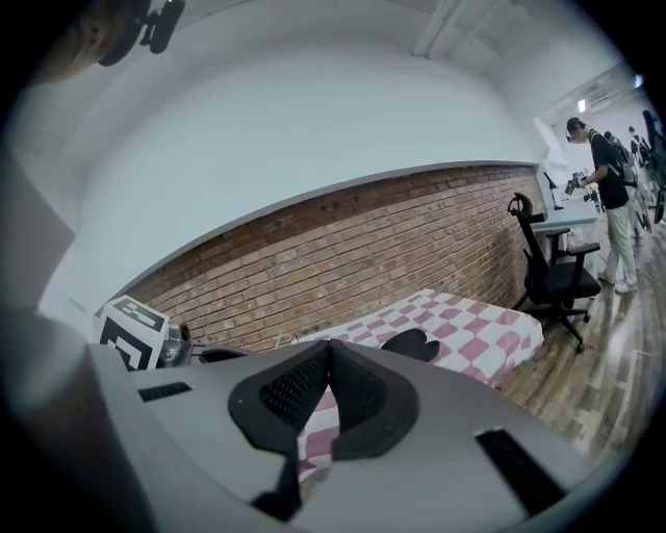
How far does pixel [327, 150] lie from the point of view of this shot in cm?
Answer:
66.1
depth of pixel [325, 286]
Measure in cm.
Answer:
81.3
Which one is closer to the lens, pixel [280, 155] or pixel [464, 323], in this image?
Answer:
pixel [464, 323]
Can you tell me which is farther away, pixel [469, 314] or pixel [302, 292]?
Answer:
pixel [302, 292]
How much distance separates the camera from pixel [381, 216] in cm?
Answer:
83.8
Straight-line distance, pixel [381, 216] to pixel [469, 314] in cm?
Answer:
63.8
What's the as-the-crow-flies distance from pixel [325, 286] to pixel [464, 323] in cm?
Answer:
63.3
